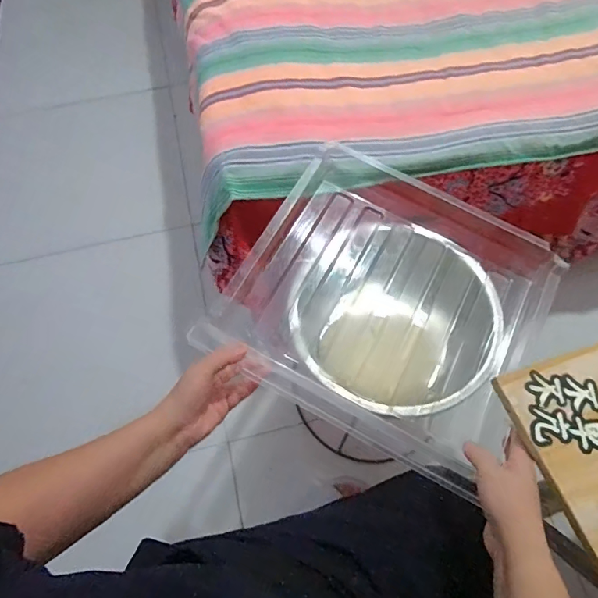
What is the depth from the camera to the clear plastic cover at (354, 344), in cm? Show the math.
Opposite edges: (229, 280), (504, 435)
Physical span parallel to the image plane ≈ 42.5 cm
Apparent span = √((504 - 229)² + (435 - 280)²) = 316 px
Focal length ≈ 440 px
Distance = focal length · physical span / apparent span = 440 · 42.5 / 316 = 59.2 cm
